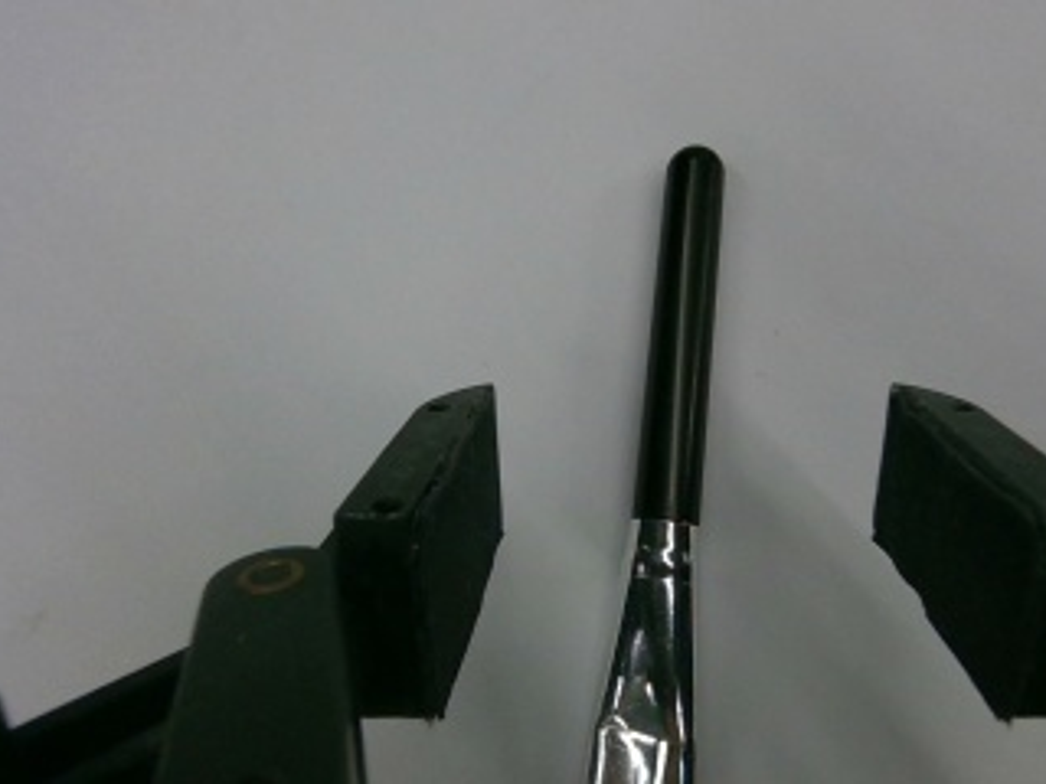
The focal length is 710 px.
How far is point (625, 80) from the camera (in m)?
0.15
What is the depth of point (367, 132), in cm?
14.7
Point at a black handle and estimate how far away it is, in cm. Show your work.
Location: (684, 279)
Endpoints: (666, 516), (694, 148)
Span in pixels = sqrt((694 - 666)^2 + (516 - 148)^2) = 369 px
True span ≈ 7.1 cm
Depth = focal length * true span / span in pixels = 710 * 7.1 / 369 = 13.7 cm
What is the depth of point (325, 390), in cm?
13.2
